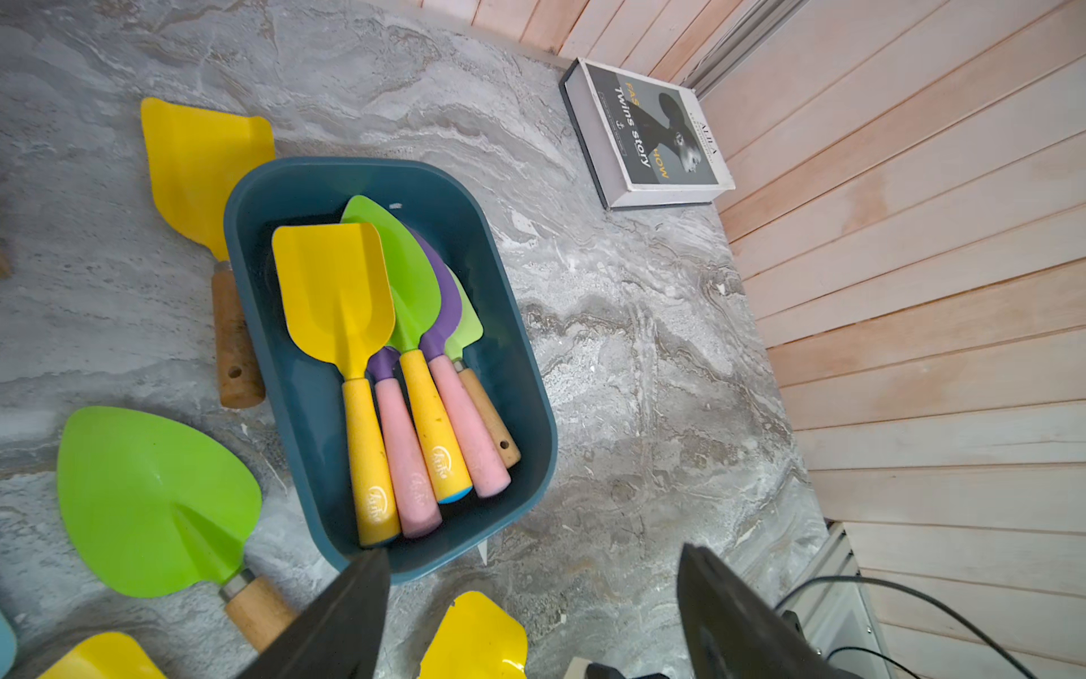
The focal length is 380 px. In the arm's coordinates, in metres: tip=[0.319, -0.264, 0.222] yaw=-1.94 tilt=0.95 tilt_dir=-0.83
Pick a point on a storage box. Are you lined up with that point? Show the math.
Storage box: pixel (365, 176)
Going straight down, the gripper lands at: (381, 521)
Error right in the picture ≈ -0.043 m
Error up in the picture ≈ 0.213 m
Picture right, in the arm's axes = (cos(yaw), sin(yaw)) = (cos(-1.94), sin(-1.94)) = (-0.361, -0.933)
Picture up, in the arm's axes = (-sin(yaw), cos(yaw)) = (0.933, -0.361)
Move = error right × picture right + error up × picture up = -0.043 × (-0.361, -0.933) + 0.213 × (0.933, -0.361) = (0.214, -0.037) m
Target = tip + move = (0.319, -0.264) + (0.214, -0.037) = (0.533, -0.301) m
Length of the move = √(0.214² + (-0.037)²) = 0.217 m
Lined up (within 0.02 m)? 0.217 ≥ 0.02, so no
